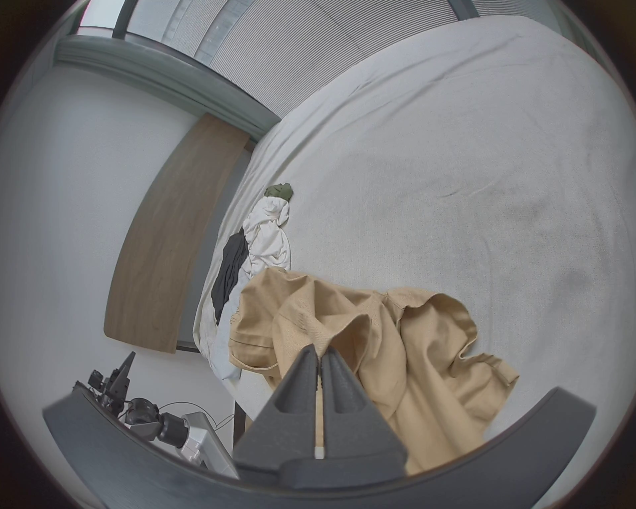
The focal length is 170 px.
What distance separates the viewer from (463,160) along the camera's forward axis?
0.562 feet

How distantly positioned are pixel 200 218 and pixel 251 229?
64.4cm

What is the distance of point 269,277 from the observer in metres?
0.264

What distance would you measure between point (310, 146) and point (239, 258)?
0.410 metres

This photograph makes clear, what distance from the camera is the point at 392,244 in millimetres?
220

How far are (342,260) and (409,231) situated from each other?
0.110m

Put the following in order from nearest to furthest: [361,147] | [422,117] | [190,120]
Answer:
1. [422,117]
2. [361,147]
3. [190,120]

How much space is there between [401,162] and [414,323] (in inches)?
9.49

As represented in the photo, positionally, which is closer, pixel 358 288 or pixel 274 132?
pixel 358 288

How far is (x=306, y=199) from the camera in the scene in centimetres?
40.5

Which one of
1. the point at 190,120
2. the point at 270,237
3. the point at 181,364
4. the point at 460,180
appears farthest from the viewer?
the point at 190,120

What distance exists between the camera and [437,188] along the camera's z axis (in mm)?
193

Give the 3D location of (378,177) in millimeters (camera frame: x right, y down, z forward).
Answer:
(103, -132, 271)

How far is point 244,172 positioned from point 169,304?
1012 mm

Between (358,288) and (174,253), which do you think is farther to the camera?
(174,253)

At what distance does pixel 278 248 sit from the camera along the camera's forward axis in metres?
0.387

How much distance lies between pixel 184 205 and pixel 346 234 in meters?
0.967

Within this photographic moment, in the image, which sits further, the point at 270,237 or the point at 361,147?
the point at 270,237

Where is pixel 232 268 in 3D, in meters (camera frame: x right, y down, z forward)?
(-0.265, 0.043, 0.500)

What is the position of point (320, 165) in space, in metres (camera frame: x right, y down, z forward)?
(0.006, -0.224, 0.409)

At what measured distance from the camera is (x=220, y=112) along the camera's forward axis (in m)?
0.881

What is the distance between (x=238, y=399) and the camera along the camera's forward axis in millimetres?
345

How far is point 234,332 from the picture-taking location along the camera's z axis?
23.0cm
